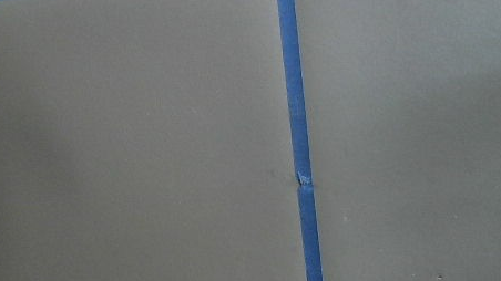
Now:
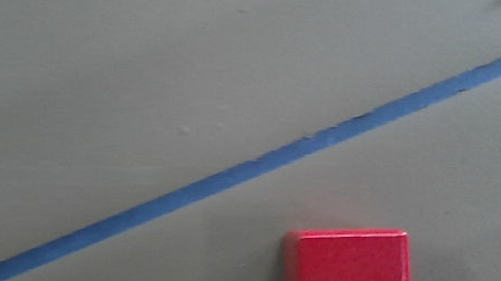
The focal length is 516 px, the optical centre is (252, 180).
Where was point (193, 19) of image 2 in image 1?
out of view
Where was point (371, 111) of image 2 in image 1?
out of view
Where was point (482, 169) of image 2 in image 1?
out of view
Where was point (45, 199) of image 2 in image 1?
out of view
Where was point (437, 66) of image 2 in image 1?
out of view
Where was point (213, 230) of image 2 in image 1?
out of view
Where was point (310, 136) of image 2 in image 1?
out of view
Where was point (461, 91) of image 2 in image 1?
out of view
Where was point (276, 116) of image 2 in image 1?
out of view
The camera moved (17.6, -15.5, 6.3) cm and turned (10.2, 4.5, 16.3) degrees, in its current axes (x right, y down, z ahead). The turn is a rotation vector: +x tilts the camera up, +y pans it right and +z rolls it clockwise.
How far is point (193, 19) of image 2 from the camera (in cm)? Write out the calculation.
Match in image 1: out of view, so can't triangulate
Depth by eye ≈ 27.7 cm
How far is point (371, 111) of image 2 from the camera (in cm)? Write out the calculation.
Match in image 1: out of view, so can't triangulate
Depth by eye ≈ 27.9 cm
